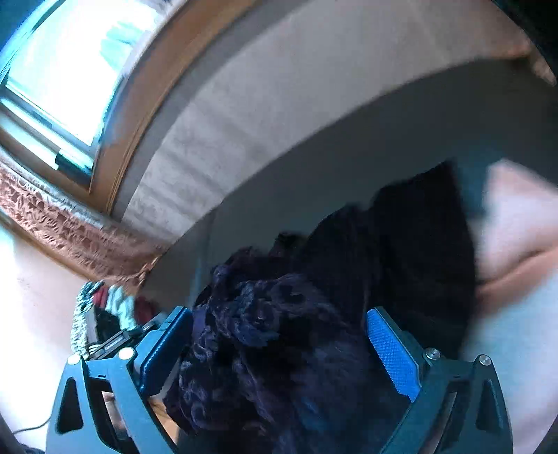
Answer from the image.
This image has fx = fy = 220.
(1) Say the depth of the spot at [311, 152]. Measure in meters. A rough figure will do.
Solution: I'd estimate 0.41 m.
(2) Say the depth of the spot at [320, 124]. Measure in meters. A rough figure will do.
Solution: I'd estimate 0.40 m.
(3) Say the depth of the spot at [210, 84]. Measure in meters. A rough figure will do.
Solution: I'd estimate 0.33 m.
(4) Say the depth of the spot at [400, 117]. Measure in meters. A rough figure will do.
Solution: I'd estimate 0.28 m.
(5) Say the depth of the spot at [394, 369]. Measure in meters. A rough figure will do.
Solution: I'd estimate 0.07 m.
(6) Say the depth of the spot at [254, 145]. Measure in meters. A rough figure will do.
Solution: I'd estimate 0.46 m.
